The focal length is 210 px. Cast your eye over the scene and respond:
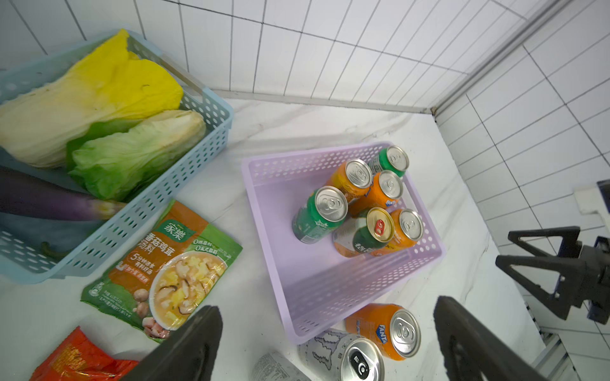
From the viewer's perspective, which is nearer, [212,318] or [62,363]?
[212,318]

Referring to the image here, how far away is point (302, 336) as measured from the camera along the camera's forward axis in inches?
10.64

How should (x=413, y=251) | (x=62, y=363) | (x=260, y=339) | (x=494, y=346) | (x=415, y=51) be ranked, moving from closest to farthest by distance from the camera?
(x=494, y=346) → (x=62, y=363) → (x=260, y=339) → (x=413, y=251) → (x=415, y=51)

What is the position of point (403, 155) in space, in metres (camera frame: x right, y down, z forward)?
(0.174, -0.068, 0.427)

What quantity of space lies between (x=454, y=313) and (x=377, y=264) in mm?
387

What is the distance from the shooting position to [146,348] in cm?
27.0

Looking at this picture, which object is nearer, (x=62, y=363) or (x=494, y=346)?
(x=494, y=346)

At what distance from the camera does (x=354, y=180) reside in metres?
0.357

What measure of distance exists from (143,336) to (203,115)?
31.3 cm

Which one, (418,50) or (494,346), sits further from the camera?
(418,50)

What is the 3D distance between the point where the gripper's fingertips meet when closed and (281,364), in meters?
0.215

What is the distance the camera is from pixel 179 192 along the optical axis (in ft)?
1.156

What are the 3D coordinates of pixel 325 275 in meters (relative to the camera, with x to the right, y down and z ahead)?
(0.019, 0.146, 0.395)

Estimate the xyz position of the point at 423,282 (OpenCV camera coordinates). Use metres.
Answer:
(0.242, 0.191, 0.481)

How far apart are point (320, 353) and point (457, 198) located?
23.32 inches

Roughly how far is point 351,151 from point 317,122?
0.454 ft

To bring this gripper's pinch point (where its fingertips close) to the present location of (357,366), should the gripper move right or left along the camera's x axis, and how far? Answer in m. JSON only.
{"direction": "right", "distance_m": 0.043}

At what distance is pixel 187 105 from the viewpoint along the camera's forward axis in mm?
369

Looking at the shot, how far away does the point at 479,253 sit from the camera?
0.591 metres

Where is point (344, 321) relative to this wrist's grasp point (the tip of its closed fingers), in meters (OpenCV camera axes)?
(0.050, 0.164, 0.282)

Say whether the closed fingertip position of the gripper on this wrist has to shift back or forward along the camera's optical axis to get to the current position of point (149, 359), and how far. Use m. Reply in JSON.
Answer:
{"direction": "back", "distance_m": 0.031}

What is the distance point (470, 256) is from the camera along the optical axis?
57.5cm

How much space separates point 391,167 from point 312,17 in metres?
0.304

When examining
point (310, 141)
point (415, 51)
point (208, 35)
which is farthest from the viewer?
point (415, 51)

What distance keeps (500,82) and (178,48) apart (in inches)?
31.71

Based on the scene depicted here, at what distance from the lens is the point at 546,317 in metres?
0.574

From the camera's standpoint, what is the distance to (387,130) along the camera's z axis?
2.053ft
